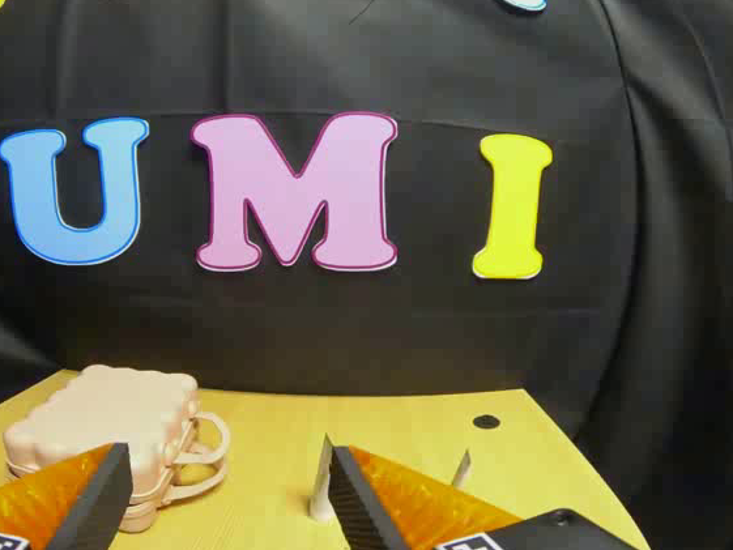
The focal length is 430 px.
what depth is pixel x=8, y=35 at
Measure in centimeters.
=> 48.2
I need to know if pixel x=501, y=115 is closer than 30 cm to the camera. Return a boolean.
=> false
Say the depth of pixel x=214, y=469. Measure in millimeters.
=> 553
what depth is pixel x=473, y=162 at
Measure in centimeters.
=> 74.7
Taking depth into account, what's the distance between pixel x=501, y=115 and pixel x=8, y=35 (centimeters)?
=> 100.8
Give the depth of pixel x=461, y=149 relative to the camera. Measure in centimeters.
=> 73.9
